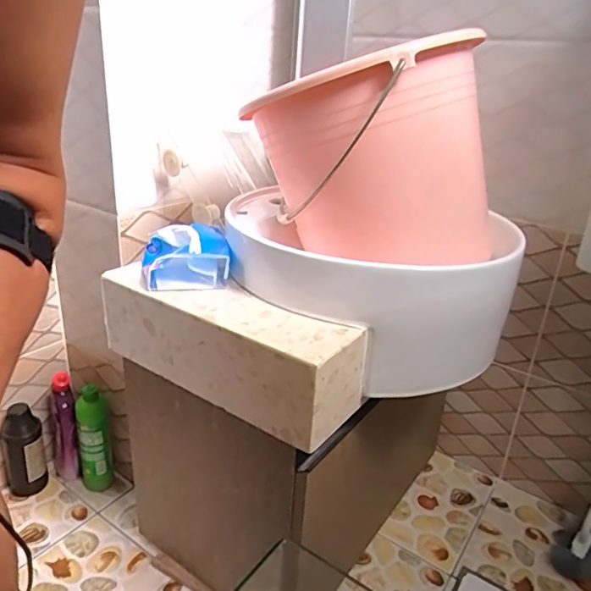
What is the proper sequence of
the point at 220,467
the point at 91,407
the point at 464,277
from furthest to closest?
the point at 91,407 > the point at 220,467 > the point at 464,277

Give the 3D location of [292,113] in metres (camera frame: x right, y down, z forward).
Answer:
(-0.004, -0.229, 0.655)

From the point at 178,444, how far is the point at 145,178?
1.455 ft

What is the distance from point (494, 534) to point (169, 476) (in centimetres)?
64.5

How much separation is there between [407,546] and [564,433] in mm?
383

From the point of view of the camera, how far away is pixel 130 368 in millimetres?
799

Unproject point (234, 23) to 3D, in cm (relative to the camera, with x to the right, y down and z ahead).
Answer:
(-11.4, -51.2, 98.2)

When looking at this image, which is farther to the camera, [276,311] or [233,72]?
[233,72]

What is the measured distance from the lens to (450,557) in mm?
976

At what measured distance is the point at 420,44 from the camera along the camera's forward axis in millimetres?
548

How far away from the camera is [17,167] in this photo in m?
0.284

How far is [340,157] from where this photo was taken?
60.2cm

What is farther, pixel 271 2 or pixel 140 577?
pixel 271 2

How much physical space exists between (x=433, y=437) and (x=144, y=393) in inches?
27.34

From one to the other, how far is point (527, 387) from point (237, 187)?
27.63 inches

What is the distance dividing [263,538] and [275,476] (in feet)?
0.357

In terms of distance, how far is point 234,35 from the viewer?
0.984 m

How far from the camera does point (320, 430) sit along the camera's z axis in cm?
60.2

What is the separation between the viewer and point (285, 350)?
0.568m

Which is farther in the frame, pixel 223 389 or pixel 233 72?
pixel 233 72

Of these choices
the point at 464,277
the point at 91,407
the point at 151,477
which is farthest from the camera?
the point at 91,407

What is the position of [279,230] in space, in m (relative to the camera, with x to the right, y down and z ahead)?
(-0.024, -0.099, 0.797)

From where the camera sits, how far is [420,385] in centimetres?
66.0
